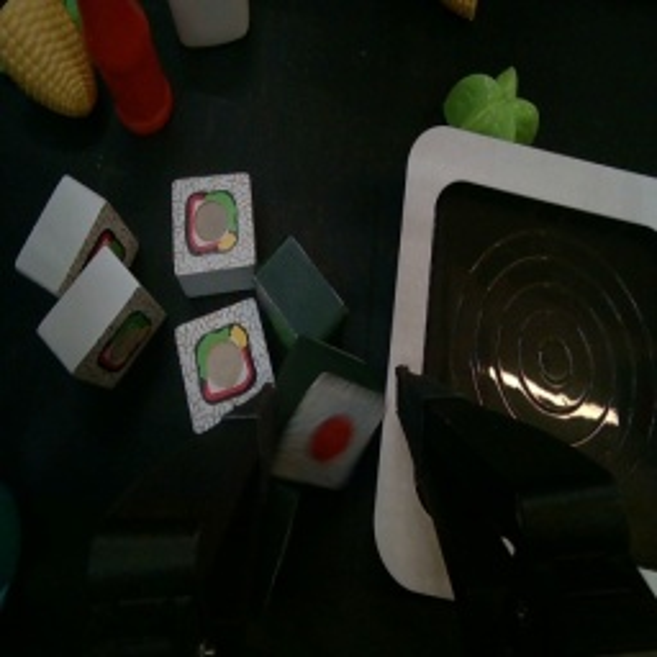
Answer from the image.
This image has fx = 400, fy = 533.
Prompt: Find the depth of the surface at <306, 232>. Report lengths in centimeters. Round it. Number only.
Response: 21

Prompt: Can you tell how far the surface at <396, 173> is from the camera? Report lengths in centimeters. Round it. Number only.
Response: 22

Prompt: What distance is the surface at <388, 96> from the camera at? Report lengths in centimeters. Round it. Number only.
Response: 23

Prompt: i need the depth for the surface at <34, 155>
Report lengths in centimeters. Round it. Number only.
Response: 21

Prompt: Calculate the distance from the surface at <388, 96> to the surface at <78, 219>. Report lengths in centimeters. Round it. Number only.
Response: 17

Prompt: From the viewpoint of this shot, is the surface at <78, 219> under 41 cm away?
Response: Yes.

